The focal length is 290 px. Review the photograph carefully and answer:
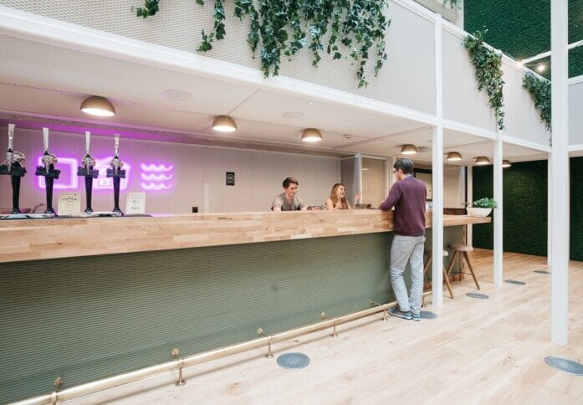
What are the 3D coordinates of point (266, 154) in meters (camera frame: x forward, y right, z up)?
(5.76, -0.49, 0.94)

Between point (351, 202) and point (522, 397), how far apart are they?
4712 millimetres

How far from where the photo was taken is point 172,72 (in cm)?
233

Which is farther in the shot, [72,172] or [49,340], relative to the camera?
[72,172]

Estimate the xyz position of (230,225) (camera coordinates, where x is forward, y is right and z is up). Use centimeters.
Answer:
(243, -50, -19)

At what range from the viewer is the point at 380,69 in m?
3.27

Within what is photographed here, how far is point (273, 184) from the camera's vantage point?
5867mm

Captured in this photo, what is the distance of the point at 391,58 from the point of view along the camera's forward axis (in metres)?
3.38

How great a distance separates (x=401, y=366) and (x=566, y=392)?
1.09 m

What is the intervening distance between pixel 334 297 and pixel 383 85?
2435 mm

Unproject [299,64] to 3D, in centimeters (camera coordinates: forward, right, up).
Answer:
(271, 7, 128)

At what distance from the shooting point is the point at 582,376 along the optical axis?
7.43 ft

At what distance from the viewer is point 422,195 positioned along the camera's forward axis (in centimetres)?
338

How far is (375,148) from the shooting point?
6023 millimetres

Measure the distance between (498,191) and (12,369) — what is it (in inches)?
234

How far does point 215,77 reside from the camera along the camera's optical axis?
7.84 feet

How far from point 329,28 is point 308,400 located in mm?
3177

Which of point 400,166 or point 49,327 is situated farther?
point 400,166

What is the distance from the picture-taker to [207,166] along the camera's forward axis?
5160 mm

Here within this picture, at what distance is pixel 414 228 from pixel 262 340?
2.02 m

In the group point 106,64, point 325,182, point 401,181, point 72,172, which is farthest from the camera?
point 325,182

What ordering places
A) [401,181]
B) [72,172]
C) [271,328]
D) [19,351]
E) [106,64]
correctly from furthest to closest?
[72,172]
[401,181]
[271,328]
[106,64]
[19,351]

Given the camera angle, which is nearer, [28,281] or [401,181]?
[28,281]
